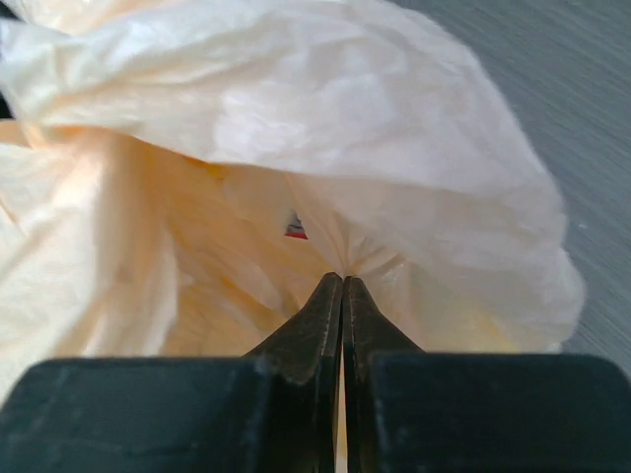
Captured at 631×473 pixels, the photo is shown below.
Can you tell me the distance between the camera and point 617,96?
0.28 m

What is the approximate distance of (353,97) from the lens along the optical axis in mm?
103

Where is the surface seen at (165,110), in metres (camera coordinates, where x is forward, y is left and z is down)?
(0.103, 0.035, -0.029)

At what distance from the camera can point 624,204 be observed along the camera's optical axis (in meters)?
0.26

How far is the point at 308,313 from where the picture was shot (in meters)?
0.11

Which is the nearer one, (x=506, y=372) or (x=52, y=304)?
(x=506, y=372)

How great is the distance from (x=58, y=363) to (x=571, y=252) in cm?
29.0

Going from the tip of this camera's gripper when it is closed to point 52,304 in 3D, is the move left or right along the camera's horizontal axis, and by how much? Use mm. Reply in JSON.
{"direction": "left", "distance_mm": 73}

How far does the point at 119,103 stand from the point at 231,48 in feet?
0.10

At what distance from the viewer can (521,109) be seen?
296 millimetres

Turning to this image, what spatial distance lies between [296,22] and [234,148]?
3.2cm

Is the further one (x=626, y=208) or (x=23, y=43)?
(x=626, y=208)

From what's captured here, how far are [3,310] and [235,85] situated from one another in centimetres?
8.0

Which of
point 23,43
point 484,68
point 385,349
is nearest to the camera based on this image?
point 385,349

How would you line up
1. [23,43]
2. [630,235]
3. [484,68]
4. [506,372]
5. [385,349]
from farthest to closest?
1. [484,68]
2. [630,235]
3. [23,43]
4. [385,349]
5. [506,372]

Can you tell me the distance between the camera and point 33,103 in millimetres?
109

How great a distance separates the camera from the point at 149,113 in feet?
0.34

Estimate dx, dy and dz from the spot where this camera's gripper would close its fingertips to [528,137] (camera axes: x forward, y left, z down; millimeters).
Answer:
(139, -141, -87)

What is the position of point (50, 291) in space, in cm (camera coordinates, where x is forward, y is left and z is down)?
(10.8, 6.4, 1.3)

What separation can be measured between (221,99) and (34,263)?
0.202 ft

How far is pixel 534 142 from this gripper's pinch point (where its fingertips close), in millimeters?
216

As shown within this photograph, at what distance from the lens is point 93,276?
0.353 feet

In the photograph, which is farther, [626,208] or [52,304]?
[626,208]

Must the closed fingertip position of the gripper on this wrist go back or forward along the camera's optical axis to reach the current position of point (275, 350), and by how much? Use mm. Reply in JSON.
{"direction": "back", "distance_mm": 64}

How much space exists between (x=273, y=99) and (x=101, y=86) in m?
0.04

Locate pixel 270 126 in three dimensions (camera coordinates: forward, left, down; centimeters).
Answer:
(10.2, 1.0, -2.6)

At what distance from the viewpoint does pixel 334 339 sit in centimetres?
9.5
